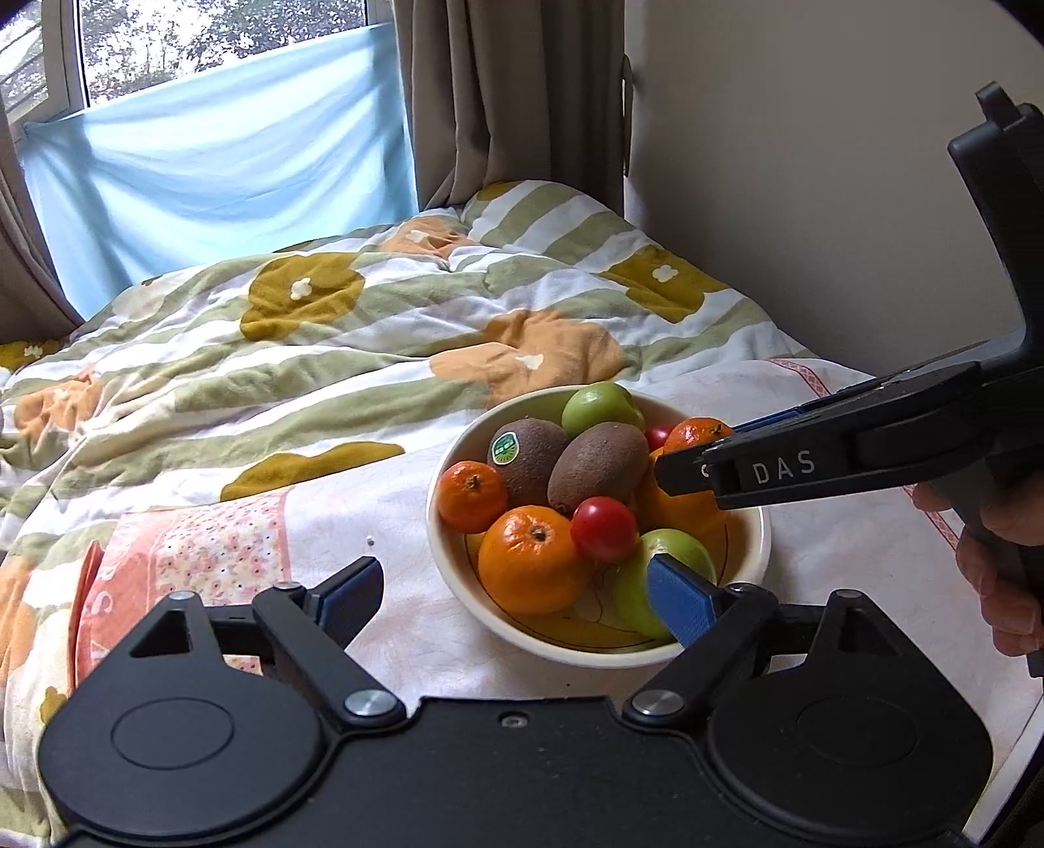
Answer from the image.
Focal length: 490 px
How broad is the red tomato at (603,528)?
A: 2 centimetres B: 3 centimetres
B
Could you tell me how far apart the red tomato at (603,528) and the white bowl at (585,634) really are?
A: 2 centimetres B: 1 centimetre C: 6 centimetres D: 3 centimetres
C
